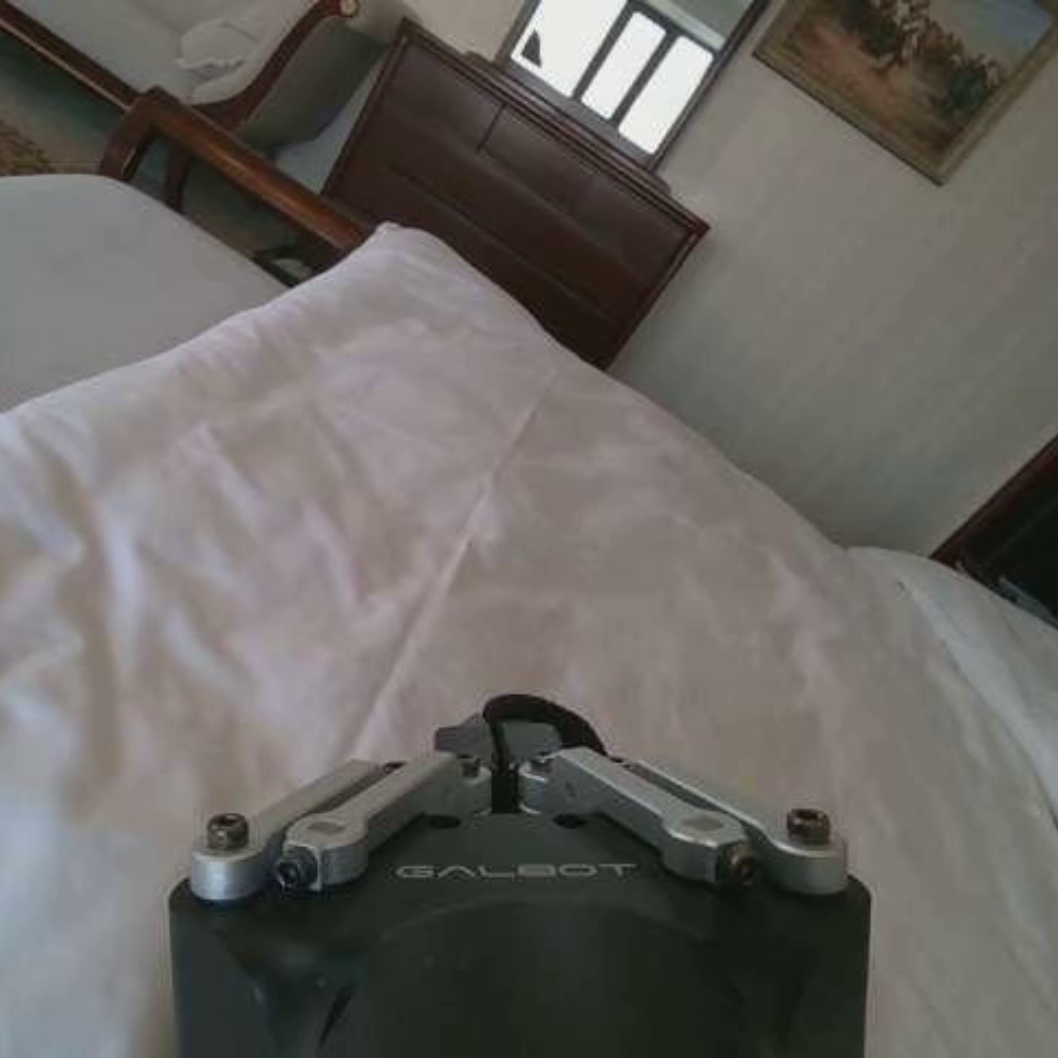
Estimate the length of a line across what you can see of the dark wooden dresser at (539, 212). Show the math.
Actual size ≈ 109.1 cm
Opposite edges: (369, 105), (662, 290)
Apparent size = √((662 − 369)² + (290 − 105)²) = 347 px
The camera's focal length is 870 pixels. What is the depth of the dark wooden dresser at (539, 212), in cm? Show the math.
Distance = focal length × actual size / apparent size = 870 × 109.1 / 347 = 273.5 cm
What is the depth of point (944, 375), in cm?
311.9
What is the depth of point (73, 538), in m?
0.461
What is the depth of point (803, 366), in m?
3.204
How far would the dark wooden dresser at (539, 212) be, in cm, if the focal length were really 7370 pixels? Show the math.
Distance = focal length × actual size / apparent size = 7370 × 109.1 / 347 = 2317.2 cm
